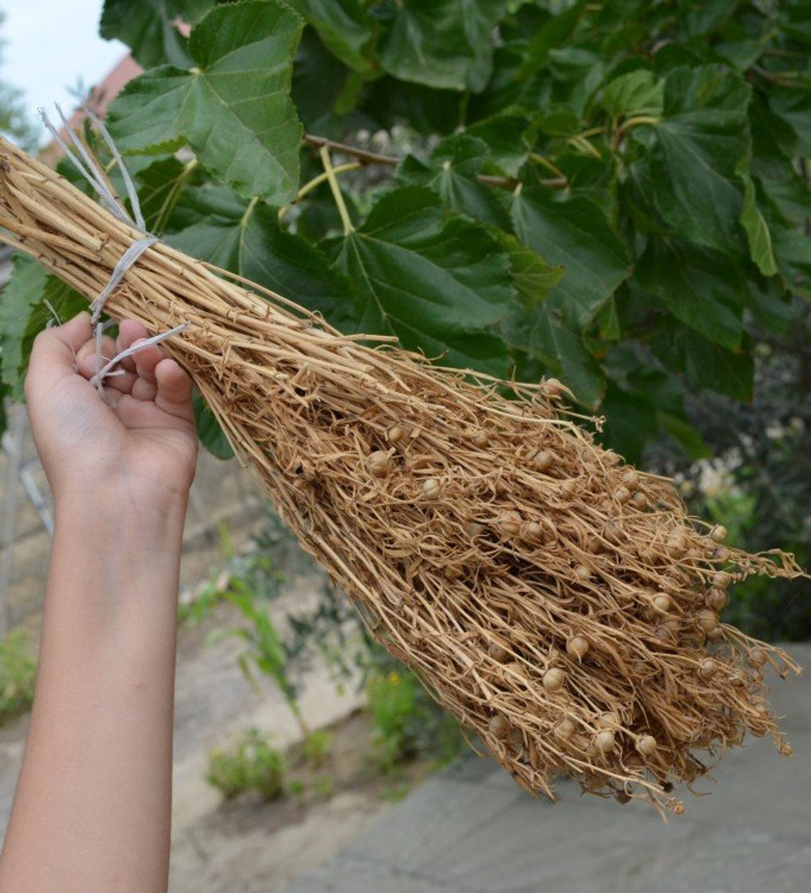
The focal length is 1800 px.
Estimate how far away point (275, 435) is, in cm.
76.0
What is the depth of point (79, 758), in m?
0.741
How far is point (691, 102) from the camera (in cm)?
96.6
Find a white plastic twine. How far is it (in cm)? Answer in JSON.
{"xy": [125, 218], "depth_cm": 80.2}
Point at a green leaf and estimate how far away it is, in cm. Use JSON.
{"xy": [699, 154], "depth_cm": 95.9}
